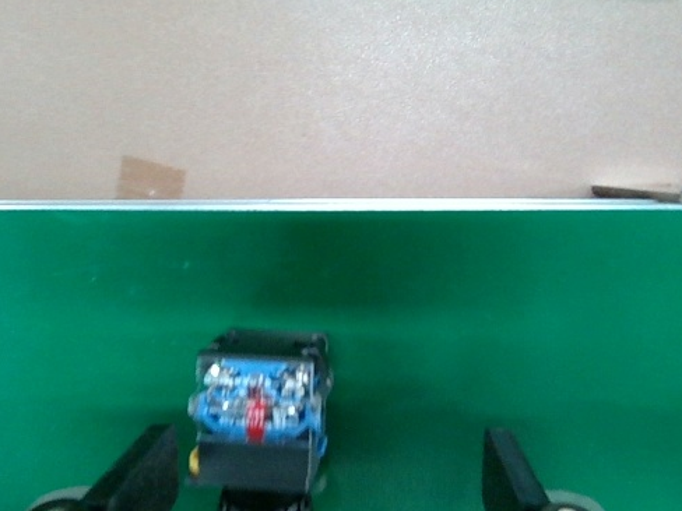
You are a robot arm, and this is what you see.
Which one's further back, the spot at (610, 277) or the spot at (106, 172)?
The spot at (106, 172).
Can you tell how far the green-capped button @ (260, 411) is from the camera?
About 14.4 centimeters.
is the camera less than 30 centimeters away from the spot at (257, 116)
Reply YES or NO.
YES.
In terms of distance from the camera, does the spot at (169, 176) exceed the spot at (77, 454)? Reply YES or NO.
YES.
